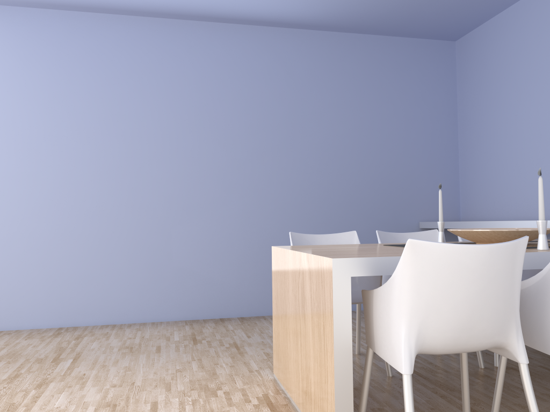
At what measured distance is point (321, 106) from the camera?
456cm

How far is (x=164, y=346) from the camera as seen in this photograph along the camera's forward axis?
10.8 feet

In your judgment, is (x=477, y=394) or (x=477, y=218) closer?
(x=477, y=394)

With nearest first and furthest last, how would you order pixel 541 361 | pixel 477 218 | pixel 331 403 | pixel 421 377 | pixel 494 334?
pixel 494 334 → pixel 331 403 → pixel 421 377 → pixel 541 361 → pixel 477 218

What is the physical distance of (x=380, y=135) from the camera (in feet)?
15.4

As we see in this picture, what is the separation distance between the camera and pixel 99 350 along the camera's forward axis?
3.24m

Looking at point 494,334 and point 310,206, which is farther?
point 310,206

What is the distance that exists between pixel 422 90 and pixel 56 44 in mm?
3444

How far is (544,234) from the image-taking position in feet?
6.54

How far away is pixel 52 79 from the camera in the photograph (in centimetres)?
404

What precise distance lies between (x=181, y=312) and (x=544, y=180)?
3192 mm

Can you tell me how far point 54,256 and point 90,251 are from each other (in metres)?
0.29

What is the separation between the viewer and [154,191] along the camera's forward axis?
4186 millimetres

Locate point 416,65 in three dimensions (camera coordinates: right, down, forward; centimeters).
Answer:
(143, -142, 480)

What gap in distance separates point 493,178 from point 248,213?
2.26m

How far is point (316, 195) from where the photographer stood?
451 centimetres

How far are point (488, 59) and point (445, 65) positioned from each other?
0.53m

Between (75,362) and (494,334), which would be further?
(75,362)

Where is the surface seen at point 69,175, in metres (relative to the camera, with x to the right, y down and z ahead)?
(-1.75, -0.26, 4.04)

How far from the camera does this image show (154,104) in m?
4.22

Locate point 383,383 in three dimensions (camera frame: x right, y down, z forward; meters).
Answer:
(0.57, 0.93, 2.49)

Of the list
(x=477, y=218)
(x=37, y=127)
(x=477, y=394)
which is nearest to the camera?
(x=477, y=394)

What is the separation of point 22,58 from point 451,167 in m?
4.09
